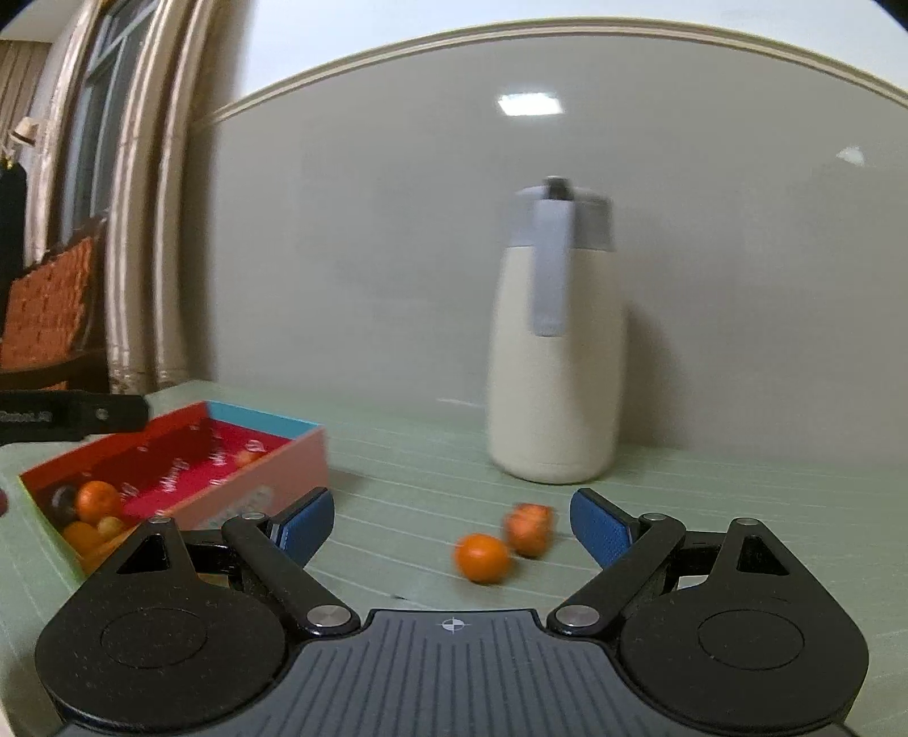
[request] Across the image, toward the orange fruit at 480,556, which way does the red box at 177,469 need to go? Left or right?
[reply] right
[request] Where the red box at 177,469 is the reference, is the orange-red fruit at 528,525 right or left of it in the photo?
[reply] right
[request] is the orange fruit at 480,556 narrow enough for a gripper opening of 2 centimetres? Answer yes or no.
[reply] no
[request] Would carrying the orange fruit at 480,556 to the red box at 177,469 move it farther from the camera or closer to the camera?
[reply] farther
